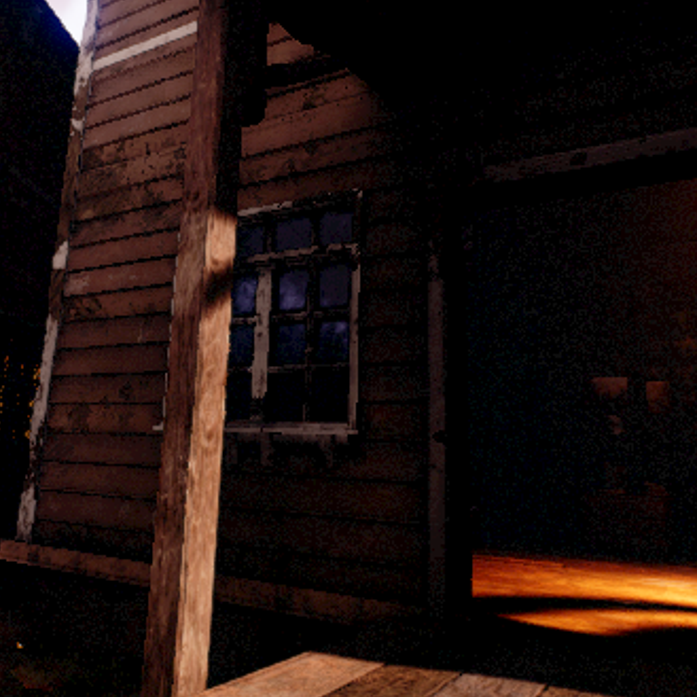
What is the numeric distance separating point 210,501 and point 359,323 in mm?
1994

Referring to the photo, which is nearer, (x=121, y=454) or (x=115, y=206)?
(x=121, y=454)

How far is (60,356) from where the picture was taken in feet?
16.6

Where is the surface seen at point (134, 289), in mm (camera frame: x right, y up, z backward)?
(-1619, 447, -4845)

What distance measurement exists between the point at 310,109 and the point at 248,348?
3.61m

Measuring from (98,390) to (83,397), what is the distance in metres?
0.15

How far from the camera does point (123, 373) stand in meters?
4.73

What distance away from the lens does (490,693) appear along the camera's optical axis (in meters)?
2.29

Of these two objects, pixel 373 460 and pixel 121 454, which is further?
pixel 121 454

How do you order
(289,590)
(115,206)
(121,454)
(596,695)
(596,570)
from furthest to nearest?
(596,570) → (115,206) → (121,454) → (289,590) → (596,695)

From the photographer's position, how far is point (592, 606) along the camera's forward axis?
4414 mm

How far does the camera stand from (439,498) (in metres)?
3.56

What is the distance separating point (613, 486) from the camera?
915 cm

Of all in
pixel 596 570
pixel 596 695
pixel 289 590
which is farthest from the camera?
pixel 596 570

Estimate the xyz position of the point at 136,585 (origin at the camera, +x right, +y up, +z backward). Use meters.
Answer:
(-1.46, -1.59, -4.49)

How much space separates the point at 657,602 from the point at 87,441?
3.95m

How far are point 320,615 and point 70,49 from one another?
26.0ft

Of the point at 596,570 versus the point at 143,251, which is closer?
the point at 143,251

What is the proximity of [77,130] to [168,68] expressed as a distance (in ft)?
3.31

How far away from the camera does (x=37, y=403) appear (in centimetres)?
502

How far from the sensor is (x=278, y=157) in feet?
14.8

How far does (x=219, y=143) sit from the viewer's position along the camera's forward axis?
233cm

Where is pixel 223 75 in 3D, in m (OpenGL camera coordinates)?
(-0.47, 1.00, -2.38)
